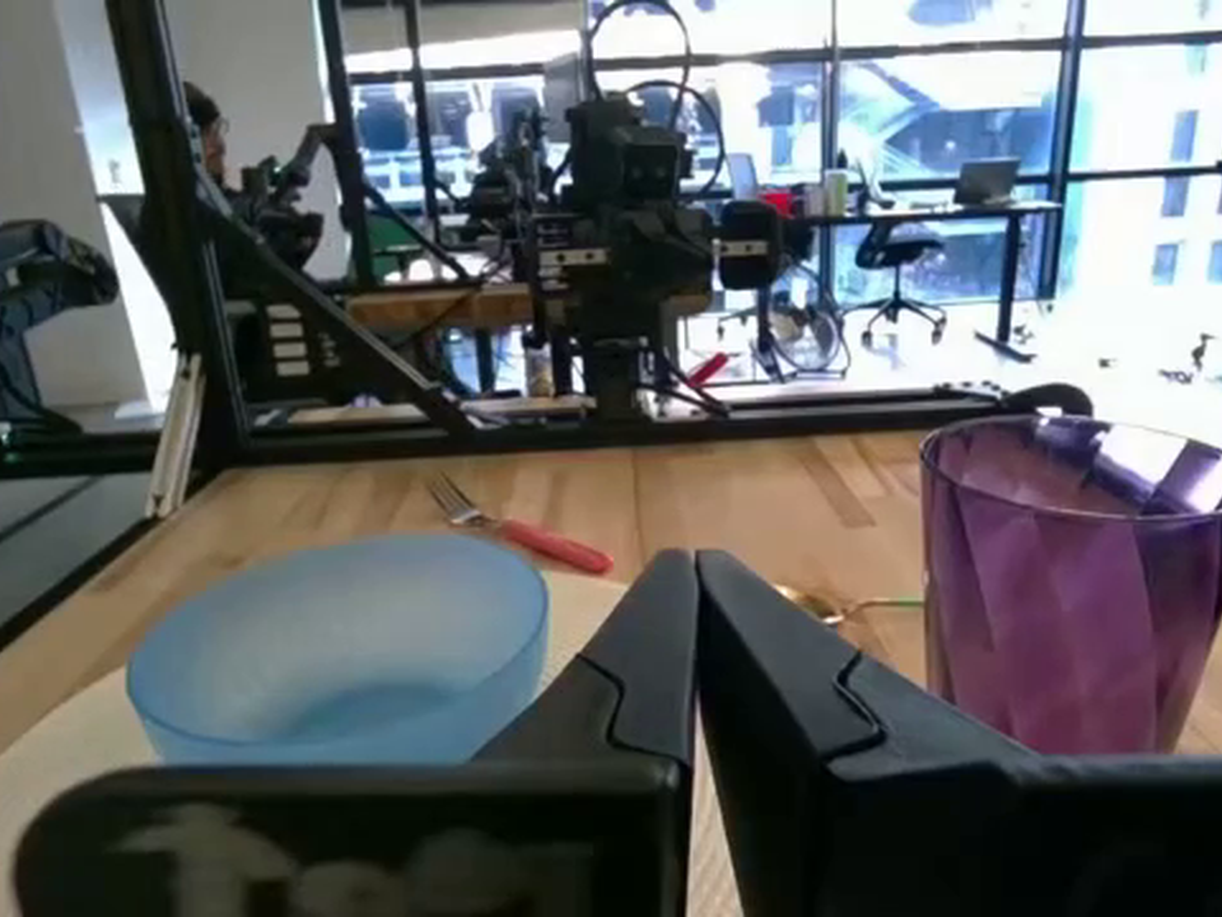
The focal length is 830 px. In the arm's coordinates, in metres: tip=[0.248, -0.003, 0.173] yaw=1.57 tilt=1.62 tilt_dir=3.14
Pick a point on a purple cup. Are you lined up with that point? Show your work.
Purple cup: pixel (1106, 635)
Going straight down, the gripper lands: below the picture
Error right in the picture ≈ 0.101 m
Error up in the picture ≈ 0.081 m
Picture right, in the arm's axes = (cos(yaw), sin(yaw)) = (cos(1.57), sin(1.57)) = (0.001, 1.000)
Picture up, in the arm's axes = (-sin(yaw), cos(yaw)) = (-1.000, 0.001)
Move = error right × picture right + error up × picture up = 0.101 × (0.001, 1.000) + 0.081 × (-1.000, 0.001) = (-0.081, 0.101) m
Goal = tip + move = (0.248, -0.003) + (-0.081, 0.101) = (0.167, 0.098) m
Length of the move = √((-0.081)² + 0.101²) = 0.129 m
Lined up (within 0.02 m)? 0.129 ≥ 0.02, so no
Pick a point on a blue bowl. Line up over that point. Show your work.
Blue bowl: pixel (355, 658)
Going straight down, the gripper lands: below the picture
Error right in the picture ≈ -0.164 m
Error up in the picture ≈ 0.268 m
Picture right, in the arm's axes = (cos(yaw), sin(yaw)) = (cos(1.57), sin(1.57)) = (0.001, 1.000)
Picture up, in the arm's axes = (-sin(yaw), cos(yaw)) = (-1.000, 0.001)
Move = error right × picture right + error up × picture up = -0.164 × (0.001, 1.000) + 0.268 × (-1.000, 0.001) = (-0.268, -0.164) m
Goal = tip + move = (0.248, -0.003) + (-0.268, -0.164) = (-0.020, -0.167) m
Length of the move = √((-0.268)² + (-0.164)²) = 0.314 m
Lined up already (within 0.02 m)? 0.314 ≥ 0.02, so no
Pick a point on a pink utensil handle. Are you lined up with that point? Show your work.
Pink utensil handle: pixel (596, 559)
Going straight down, the gripper lands: below the picture
Error right in the picture ≈ -0.047 m
Error up in the picture ≈ 0.396 m
Picture right, in the arm's axes = (cos(yaw), sin(yaw)) = (cos(1.57), sin(1.57)) = (0.001, 1.000)
Picture up, in the arm's axes = (-sin(yaw), cos(yaw)) = (-1.000, 0.001)
Move = error right × picture right + error up × picture up = -0.047 × (0.001, 1.000) + 0.396 × (-1.000, 0.001) = (-0.396, -0.047) m
Goal = tip + move = (0.248, -0.003) + (-0.396, -0.047) = (-0.148, -0.050) m
Length of the move = √((-0.396)² + (-0.047)²) = 0.399 m
Lined up (within 0.02 m)? 0.399 ≥ 0.02, so no
